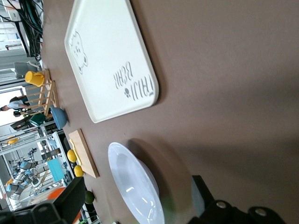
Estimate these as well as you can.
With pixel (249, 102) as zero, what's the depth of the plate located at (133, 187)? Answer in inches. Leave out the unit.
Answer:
11.6
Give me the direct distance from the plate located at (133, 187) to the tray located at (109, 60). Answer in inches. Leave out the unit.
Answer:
12.5
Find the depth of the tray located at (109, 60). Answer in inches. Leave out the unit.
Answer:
14.5
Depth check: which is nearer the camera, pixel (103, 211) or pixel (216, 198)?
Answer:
pixel (216, 198)
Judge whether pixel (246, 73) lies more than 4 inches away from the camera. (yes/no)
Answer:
Yes.
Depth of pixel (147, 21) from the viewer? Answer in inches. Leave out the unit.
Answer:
9.8
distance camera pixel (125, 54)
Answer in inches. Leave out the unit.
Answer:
12.4
